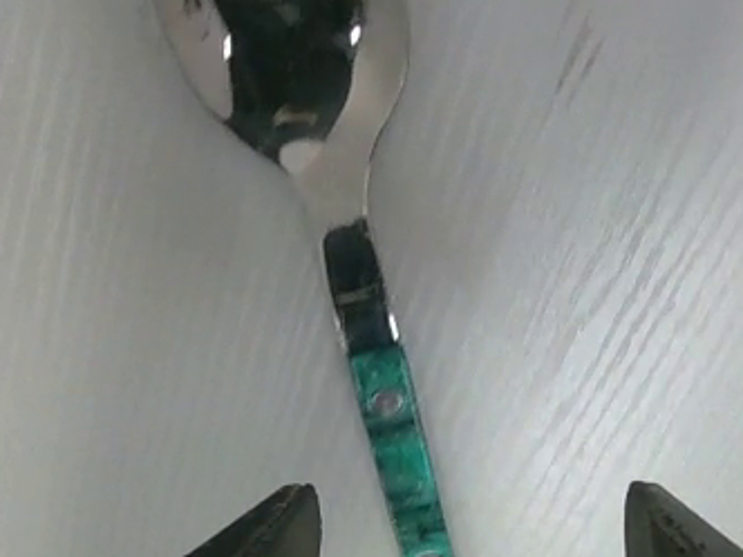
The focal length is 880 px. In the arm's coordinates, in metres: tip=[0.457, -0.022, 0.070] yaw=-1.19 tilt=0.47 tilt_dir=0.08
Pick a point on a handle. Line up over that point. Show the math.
Handle: pixel (354, 276)
Where the gripper would land: (436, 389)
Error right in the picture: about -0.016 m
Error up in the picture: about 0.029 m
Picture right, in the arm's axes = (cos(yaw), sin(yaw)) = (cos(-1.19), sin(-1.19)) = (0.372, -0.928)
Picture up, in the arm's axes = (-sin(yaw), cos(yaw)) = (0.928, 0.372)
Move = error right * picture right + error up * picture up = -0.016 * (0.372, -0.928) + 0.029 * (0.928, 0.372) = (0.021, 0.026) m
New position = tip + move = (0.457, -0.022) + (0.021, 0.026) = (0.478, 0.004) m
Distance to move = sqrt(0.021^2 + 0.026^2) = 0.033 m
Lined up to begin with (within 0.02 m)? 0.033 >= 0.02, so no
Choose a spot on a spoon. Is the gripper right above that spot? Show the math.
Spoon: pixel (280, 3)
Where the gripper would land: (436, 389)
Error right in the picture: about -0.025 m
Error up in the picture: about 0.079 m
Picture right, in the arm's axes = (cos(yaw), sin(yaw)) = (cos(-1.19), sin(-1.19)) = (0.372, -0.928)
Picture up, in the arm's axes = (-sin(yaw), cos(yaw)) = (0.928, 0.372)
Move = error right * picture right + error up * picture up = -0.025 * (0.372, -0.928) + 0.079 * (0.928, 0.372) = (0.064, 0.053) m
New position = tip + move = (0.457, -0.022) + (0.064, 0.053) = (0.521, 0.031) m
Distance to move = sqrt(0.064^2 + 0.053^2) = 0.083 m
Lined up (within 0.02 m)? 0.083 >= 0.02, so no
